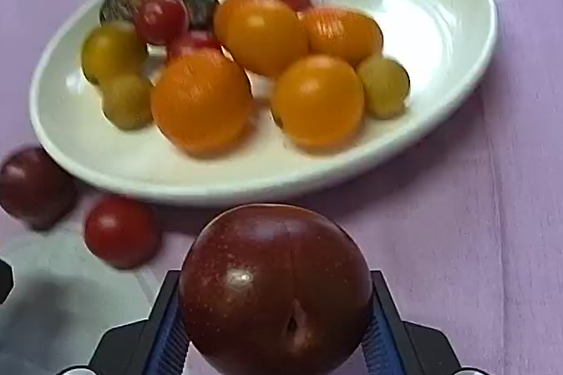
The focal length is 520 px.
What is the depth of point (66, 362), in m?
0.18
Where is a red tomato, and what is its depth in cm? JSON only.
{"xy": [122, 232], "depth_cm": 19.6}
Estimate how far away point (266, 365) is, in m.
0.10
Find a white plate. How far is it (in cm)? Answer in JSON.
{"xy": [433, 6], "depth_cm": 28.2}
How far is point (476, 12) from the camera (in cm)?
24.3
